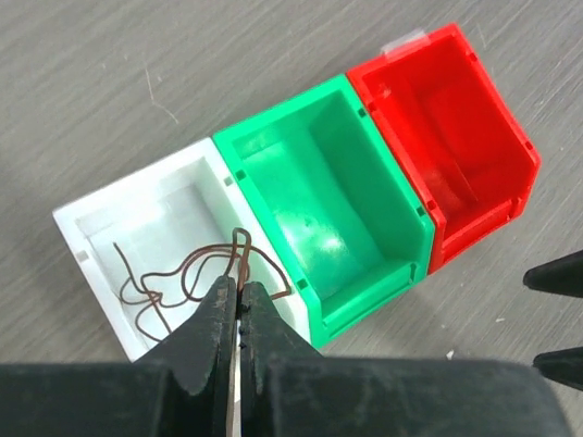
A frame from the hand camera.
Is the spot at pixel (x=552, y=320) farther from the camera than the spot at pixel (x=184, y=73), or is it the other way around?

the spot at pixel (x=552, y=320)

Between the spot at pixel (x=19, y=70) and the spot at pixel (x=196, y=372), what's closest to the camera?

the spot at pixel (x=196, y=372)

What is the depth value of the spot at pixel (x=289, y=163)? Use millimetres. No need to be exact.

~430 millimetres

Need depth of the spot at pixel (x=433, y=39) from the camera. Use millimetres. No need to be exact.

~408 millimetres

